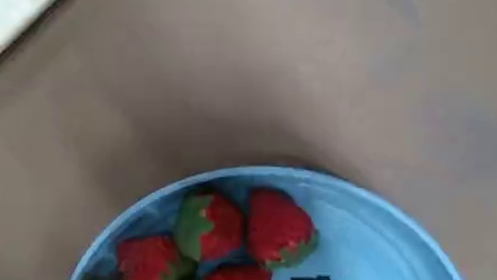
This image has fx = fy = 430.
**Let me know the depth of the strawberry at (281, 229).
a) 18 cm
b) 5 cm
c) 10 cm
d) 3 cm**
a

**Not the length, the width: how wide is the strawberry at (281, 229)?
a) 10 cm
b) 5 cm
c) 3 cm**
c

